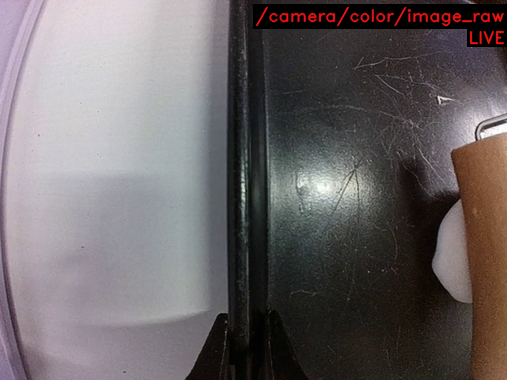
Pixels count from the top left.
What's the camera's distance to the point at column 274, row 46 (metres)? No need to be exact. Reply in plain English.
The camera is 0.11 m from the point at column 274, row 46.
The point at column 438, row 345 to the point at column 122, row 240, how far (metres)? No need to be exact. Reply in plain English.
Somewhere around 0.16 m.
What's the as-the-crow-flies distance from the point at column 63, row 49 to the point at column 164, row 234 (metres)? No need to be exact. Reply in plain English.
The distance is about 0.11 m.
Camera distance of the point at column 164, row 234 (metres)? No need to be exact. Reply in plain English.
I'd say 0.10 m.
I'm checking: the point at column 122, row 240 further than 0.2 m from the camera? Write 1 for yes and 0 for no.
0
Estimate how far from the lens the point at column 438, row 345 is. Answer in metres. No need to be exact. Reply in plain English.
Around 0.10 m.
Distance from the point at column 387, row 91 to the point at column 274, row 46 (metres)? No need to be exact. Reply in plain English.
Best guess: 0.05 m.
